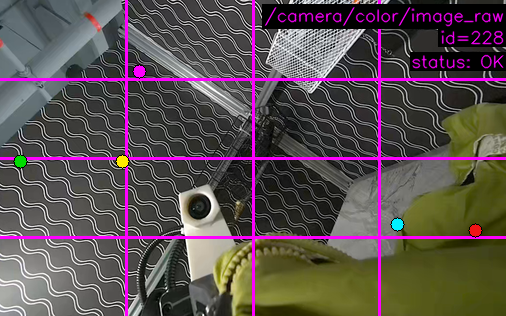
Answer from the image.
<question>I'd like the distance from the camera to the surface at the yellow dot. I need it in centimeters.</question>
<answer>72.3 cm.</answer>
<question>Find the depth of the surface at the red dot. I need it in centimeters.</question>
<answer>35.5 cm.</answer>
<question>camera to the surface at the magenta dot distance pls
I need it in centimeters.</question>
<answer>83.2 cm.</answer>
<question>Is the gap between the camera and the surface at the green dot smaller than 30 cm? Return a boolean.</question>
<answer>False</answer>
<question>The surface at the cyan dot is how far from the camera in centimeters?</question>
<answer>54.0 cm.</answer>
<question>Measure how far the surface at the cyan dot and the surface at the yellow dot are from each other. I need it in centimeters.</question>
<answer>74.0 cm.</answer>
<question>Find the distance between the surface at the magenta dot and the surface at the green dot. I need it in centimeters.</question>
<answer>43.1 cm.</answer>
